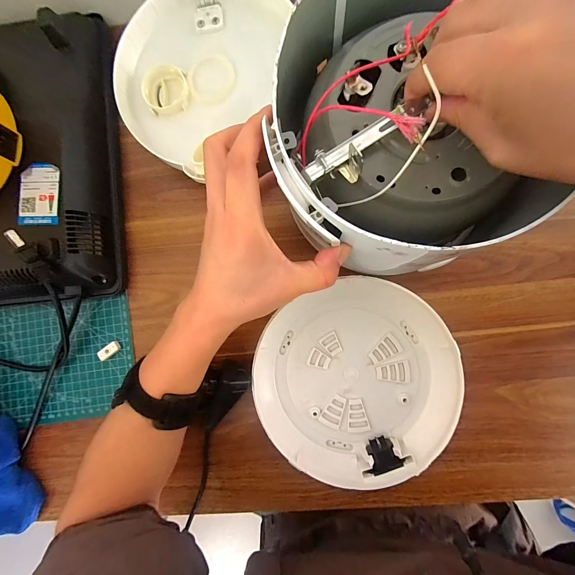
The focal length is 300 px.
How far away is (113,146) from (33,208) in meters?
0.116

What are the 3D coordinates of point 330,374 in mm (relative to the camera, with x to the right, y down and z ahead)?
(47, 94, 323)

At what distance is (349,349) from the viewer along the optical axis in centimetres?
32.2

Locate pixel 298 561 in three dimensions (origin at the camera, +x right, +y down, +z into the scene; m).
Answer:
(0.009, 0.239, 0.259)

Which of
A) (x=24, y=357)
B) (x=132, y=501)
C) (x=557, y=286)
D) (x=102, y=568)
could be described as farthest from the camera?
(x=24, y=357)

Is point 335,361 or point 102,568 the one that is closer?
point 102,568

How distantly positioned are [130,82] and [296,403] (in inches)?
15.92

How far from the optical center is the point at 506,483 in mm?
309

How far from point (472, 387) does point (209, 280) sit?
29.6 cm

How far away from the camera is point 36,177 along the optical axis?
315mm

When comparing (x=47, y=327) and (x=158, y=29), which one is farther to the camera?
(x=47, y=327)

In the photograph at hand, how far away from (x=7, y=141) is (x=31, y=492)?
1.295 feet

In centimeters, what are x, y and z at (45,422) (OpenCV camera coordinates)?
(-28.9, 16.1, 35.4)

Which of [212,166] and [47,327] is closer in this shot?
[212,166]

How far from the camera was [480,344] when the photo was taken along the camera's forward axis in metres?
0.319

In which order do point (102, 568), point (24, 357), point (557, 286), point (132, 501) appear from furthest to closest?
point (24, 357) → point (557, 286) → point (132, 501) → point (102, 568)

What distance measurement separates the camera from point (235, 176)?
196 mm

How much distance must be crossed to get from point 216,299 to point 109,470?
0.181m

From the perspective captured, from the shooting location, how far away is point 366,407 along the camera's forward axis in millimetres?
318

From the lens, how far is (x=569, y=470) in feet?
1.008

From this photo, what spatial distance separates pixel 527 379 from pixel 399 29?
34.6cm

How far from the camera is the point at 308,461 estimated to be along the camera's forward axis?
300 mm

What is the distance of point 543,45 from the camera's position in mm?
116
